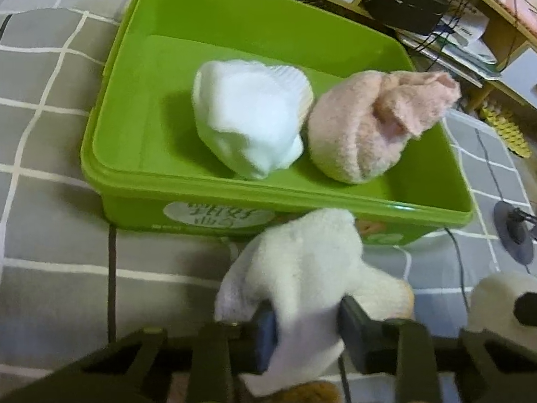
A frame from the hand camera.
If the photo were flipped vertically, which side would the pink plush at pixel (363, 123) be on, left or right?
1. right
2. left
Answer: 1.
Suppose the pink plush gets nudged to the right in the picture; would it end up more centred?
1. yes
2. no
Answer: 2.
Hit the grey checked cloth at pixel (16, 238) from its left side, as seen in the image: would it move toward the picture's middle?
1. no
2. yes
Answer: 2.
